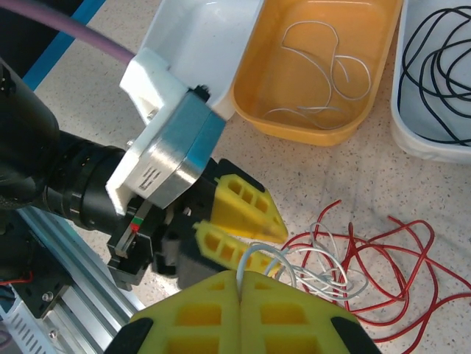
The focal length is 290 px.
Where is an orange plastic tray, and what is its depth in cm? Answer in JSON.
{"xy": [274, 77], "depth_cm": 40.5}
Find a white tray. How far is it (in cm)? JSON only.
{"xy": [414, 119], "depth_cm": 33.6}
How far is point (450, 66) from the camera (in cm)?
34.2
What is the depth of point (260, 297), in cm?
7.2
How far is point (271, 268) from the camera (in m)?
0.175
